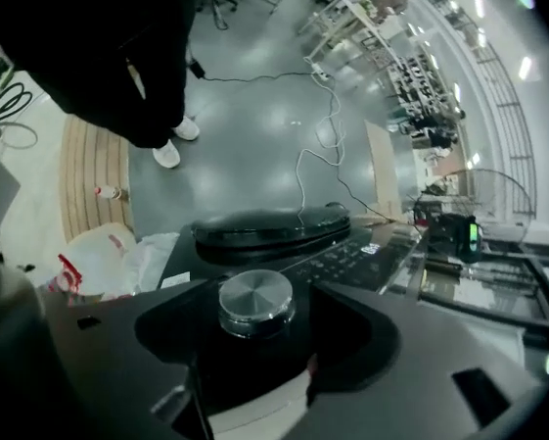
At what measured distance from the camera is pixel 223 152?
94.9cm

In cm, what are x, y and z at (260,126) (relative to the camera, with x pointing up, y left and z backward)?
(72.3, 10.1, -101.8)

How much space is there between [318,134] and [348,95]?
0.839 meters

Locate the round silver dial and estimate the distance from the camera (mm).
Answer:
[256, 297], 93 mm

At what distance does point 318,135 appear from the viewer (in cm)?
120.6

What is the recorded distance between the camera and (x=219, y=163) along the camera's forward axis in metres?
0.949

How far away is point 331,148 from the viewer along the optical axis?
1266 millimetres

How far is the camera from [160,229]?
0.848 m

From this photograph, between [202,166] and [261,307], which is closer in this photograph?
[261,307]

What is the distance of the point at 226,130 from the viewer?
0.935 m

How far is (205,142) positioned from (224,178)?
0.298 meters

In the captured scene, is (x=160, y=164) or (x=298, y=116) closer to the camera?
(x=160, y=164)

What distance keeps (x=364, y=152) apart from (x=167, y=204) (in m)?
1.956

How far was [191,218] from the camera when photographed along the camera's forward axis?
92.0 cm

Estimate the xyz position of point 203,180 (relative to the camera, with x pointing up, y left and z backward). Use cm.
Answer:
(26.7, 49.0, -92.3)

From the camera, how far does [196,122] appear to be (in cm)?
85.2

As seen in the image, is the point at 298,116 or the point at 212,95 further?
the point at 298,116

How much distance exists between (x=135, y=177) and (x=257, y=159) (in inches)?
35.39
